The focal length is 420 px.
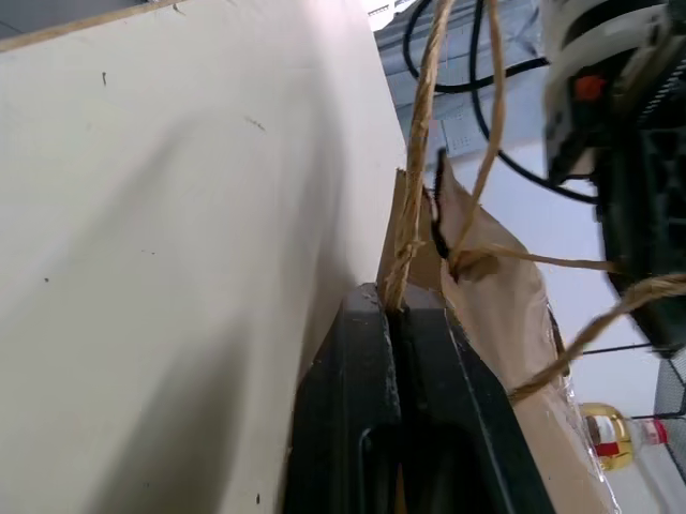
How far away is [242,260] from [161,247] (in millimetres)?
28

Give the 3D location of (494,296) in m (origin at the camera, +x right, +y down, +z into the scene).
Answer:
(0.052, 0.013, 0.140)

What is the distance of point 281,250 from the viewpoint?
0.452ft

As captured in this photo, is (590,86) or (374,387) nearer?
(374,387)

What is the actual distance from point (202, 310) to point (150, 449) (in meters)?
0.030

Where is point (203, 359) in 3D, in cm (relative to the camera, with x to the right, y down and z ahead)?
(-2.8, 2.2, 9.0)

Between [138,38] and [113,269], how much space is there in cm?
5.6

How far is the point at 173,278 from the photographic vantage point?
0.290 ft

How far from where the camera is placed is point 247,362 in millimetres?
103

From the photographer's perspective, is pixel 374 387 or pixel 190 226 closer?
pixel 374 387

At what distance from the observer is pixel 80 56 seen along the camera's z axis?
0.079m

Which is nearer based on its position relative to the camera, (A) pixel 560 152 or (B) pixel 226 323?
(B) pixel 226 323

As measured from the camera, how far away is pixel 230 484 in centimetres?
8.8

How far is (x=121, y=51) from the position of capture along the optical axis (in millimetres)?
90

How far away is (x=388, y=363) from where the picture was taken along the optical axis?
2.55 inches

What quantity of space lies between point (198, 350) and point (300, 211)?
8.5 cm

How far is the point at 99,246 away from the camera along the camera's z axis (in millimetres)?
76

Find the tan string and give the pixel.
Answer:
(412,215)
